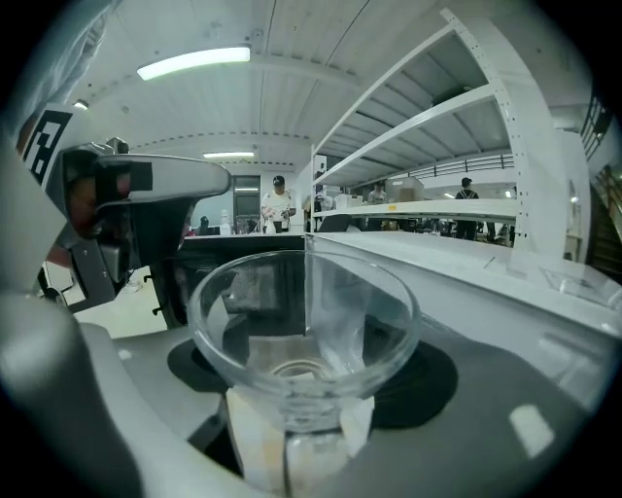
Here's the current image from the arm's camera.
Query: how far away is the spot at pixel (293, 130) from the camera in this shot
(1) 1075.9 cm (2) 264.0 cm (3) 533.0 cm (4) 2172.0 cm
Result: (2) 264.0 cm
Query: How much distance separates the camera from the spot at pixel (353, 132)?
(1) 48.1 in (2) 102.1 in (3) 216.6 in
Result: (1) 48.1 in
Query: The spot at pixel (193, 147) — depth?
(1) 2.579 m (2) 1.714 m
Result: (1) 2.579 m
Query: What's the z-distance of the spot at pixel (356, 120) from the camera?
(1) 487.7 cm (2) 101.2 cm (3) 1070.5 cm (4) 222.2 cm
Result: (2) 101.2 cm
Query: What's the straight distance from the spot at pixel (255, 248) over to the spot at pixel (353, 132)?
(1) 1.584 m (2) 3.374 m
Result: (1) 1.584 m
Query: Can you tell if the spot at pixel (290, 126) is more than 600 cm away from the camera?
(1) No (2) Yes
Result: (1) No
